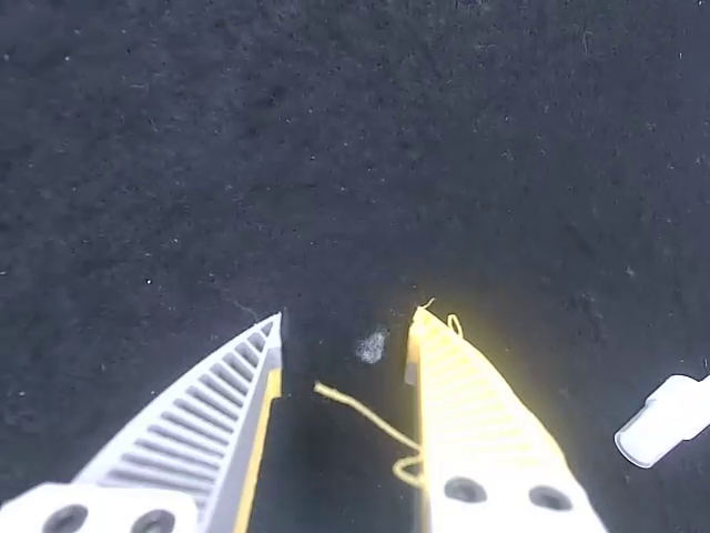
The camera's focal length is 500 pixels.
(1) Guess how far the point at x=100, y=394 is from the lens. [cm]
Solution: Somewhere near 14.5 centimeters.
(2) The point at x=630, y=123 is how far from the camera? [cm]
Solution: Roughly 22.9 centimeters.
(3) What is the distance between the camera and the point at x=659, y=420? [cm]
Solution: About 21.1 centimeters.
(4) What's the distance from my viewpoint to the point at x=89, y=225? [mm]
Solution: Around 148 millimeters.
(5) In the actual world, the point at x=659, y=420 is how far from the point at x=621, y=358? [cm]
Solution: Roughly 2.9 centimeters.
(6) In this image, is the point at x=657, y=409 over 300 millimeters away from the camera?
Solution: no
